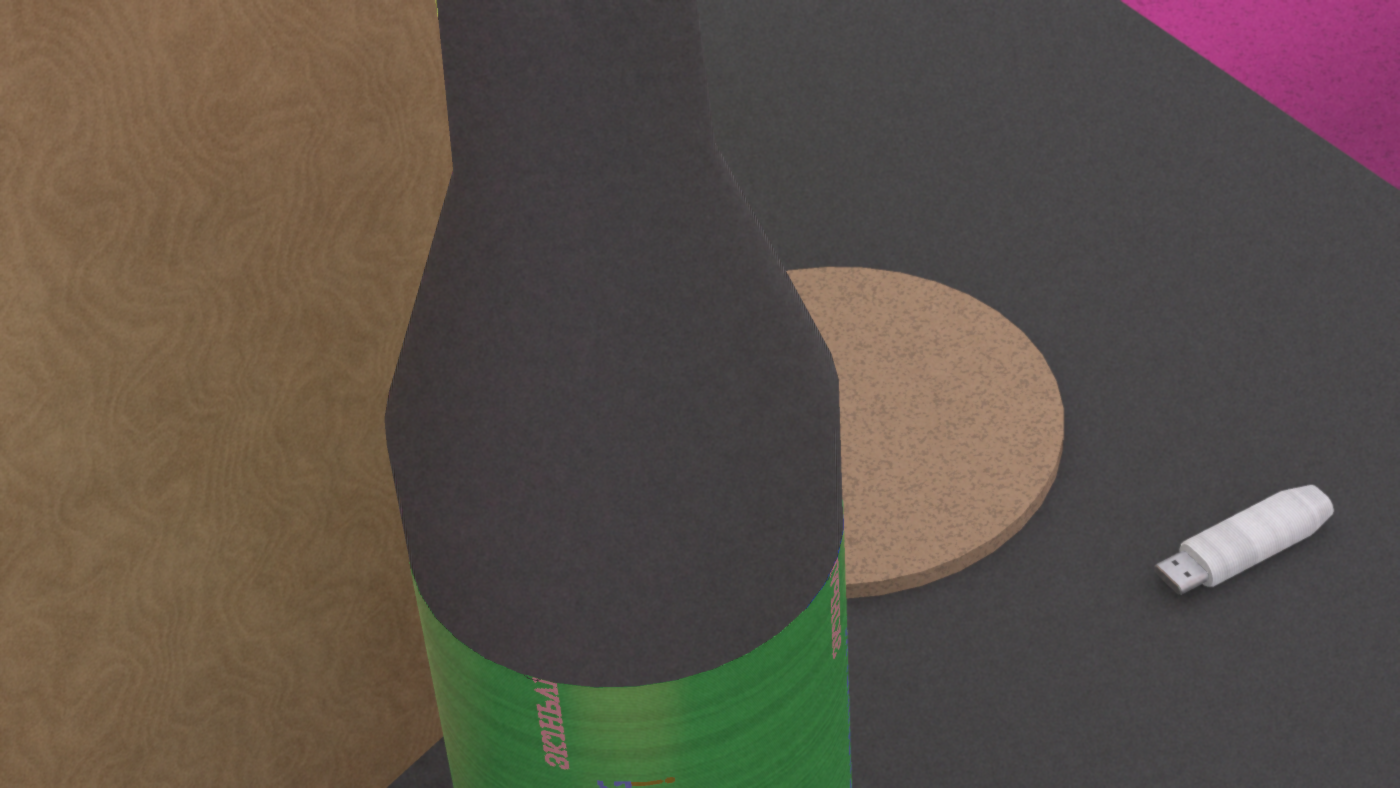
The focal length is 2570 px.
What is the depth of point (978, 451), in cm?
51.7
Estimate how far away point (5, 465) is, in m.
0.357
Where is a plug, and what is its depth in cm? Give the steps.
Location: (1246, 539)
Edges: (1232, 516), (1256, 563)
Size in the image = √((1256 − 1232)² + (563 − 516)²) = 53 px
Real size ≈ 1.0 cm
Depth = focal length × real size / size in the image = 2570 × 1.0 / 53 = 48.5 cm
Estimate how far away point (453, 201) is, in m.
0.310
